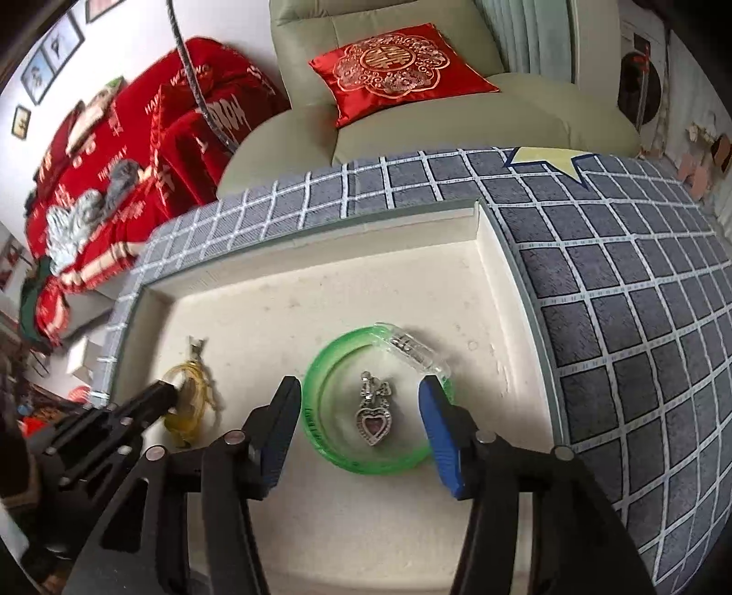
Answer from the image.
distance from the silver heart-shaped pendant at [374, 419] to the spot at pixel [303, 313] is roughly 82 mm
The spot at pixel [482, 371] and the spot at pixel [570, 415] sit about 57 mm from each other.
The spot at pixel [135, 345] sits 192 mm from the camera.
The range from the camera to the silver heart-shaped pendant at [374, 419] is 130 mm.
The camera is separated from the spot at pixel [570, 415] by 108 mm.
